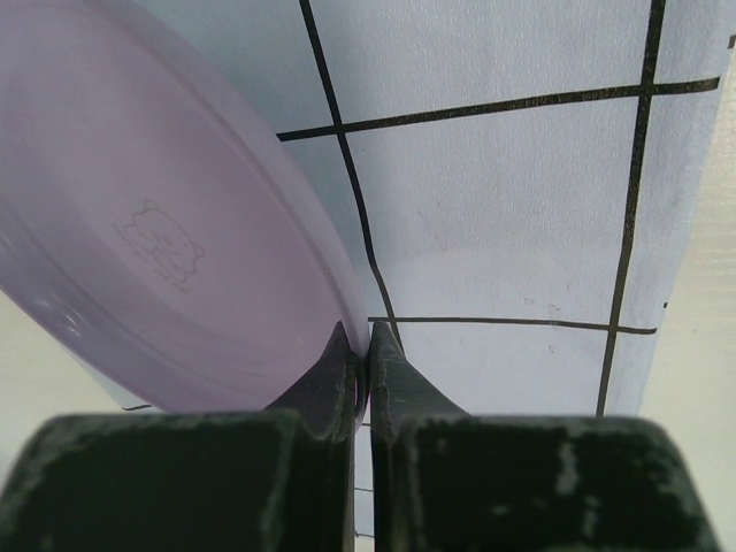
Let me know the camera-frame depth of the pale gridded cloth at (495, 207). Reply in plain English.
Around 14.1 cm.
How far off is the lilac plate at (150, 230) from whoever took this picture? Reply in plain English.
It's about 16.9 cm away.
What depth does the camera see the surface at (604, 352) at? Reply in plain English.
Depth: 16.9 cm.
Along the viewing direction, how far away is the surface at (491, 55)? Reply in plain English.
Its depth is about 11.3 cm.
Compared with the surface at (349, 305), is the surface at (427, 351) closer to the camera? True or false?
False.
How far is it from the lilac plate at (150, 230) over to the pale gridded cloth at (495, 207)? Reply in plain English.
Just about 12.6 cm.
